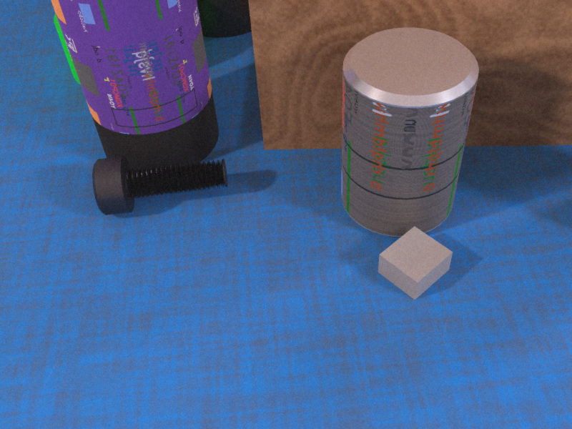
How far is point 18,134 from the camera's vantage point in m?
0.499

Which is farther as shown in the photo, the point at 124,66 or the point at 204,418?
the point at 124,66

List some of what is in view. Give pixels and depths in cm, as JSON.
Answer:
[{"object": "bolt", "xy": [129, 184], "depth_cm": 41.7}, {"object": "can", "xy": [405, 128], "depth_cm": 33.6}, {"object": "block", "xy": [415, 262], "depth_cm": 36.8}]

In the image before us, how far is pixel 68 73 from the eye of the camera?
554 mm

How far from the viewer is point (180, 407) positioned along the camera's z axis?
333mm

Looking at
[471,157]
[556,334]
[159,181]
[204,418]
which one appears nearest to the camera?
[204,418]

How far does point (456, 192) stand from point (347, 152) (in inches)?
3.75

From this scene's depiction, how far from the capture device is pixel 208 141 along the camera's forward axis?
463 mm

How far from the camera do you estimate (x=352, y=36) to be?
0.398 meters

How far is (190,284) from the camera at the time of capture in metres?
0.388

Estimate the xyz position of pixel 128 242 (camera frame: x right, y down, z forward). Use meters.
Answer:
(-0.103, 0.018, 0.415)

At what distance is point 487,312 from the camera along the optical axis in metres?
0.363

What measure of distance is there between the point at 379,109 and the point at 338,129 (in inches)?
4.75

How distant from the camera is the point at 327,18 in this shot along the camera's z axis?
390 mm

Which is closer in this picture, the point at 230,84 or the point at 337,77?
the point at 337,77

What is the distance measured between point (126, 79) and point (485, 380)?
0.274 metres

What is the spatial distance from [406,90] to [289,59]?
0.110 m

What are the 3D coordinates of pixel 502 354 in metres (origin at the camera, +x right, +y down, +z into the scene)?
(0.117, 0.076, 0.343)
